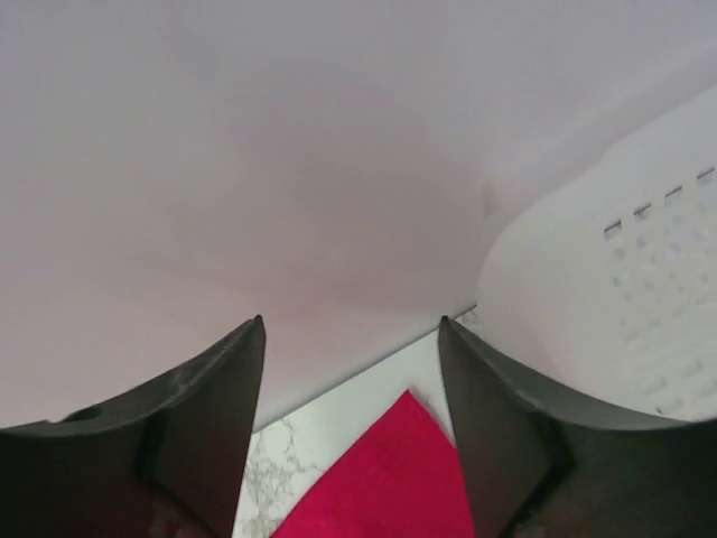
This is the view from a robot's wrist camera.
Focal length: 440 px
Lining my fingers up with the red cloth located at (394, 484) takes a sideways move of 22 millimetres to the right.
